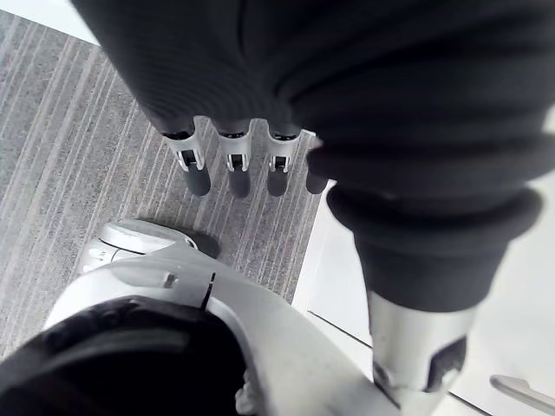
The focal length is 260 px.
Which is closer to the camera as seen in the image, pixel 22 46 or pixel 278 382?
pixel 278 382

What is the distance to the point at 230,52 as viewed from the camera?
62mm

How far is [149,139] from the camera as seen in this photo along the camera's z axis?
0.561 m

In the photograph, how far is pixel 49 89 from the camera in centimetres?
51.9

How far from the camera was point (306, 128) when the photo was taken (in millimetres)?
74

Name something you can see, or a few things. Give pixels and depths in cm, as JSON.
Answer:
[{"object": "floor", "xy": [68, 130], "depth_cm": 52.3}]

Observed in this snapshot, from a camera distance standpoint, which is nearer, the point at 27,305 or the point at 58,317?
the point at 58,317

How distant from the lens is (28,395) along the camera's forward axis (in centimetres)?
5.5

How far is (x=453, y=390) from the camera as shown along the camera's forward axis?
204 millimetres

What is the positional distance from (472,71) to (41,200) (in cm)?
67.5

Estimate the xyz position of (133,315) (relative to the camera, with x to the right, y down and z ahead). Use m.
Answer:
(-0.048, 0.031, 0.083)

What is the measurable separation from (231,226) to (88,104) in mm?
380

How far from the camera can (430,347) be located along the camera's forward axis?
0.068 metres

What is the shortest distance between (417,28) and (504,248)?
5.2cm

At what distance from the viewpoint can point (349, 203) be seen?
69 mm

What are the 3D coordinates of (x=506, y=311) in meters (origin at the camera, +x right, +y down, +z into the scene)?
(0.157, 0.067, 0.185)

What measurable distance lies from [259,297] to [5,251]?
61.4 centimetres

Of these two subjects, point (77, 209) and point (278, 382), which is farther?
point (77, 209)
